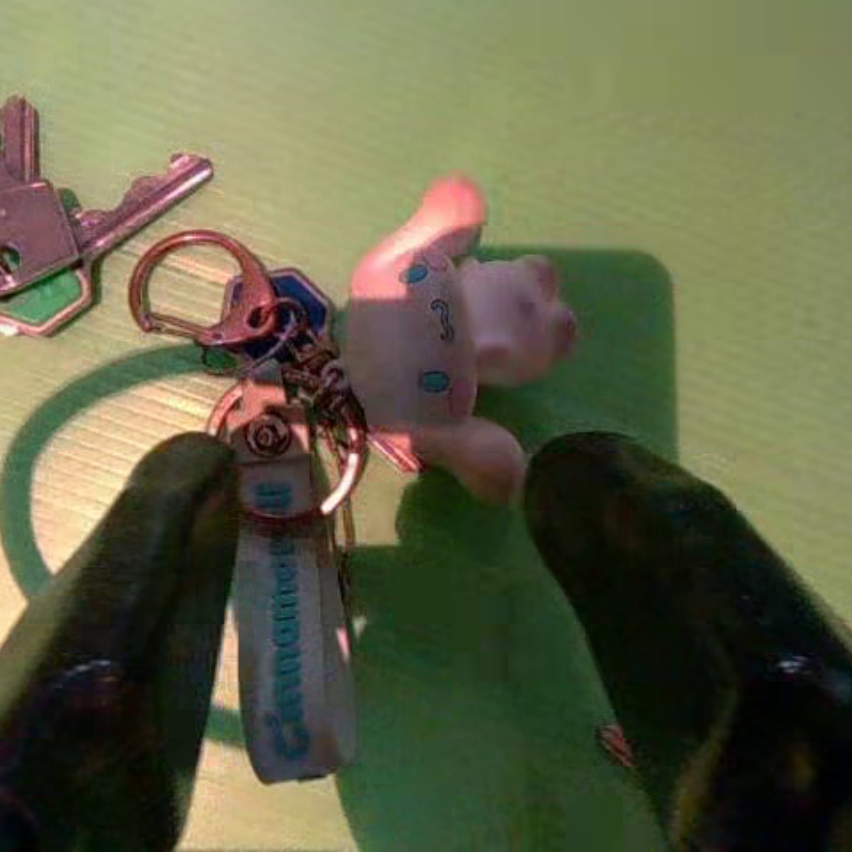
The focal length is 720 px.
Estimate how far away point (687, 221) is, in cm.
13.8
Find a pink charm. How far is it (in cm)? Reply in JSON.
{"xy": [438, 328], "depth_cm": 11.2}
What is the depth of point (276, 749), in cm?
10.1
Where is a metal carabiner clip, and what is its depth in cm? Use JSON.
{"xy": [253, 319], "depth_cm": 12.6}
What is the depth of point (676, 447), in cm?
13.3
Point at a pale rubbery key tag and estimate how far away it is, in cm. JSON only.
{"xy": [296, 678], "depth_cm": 10.4}
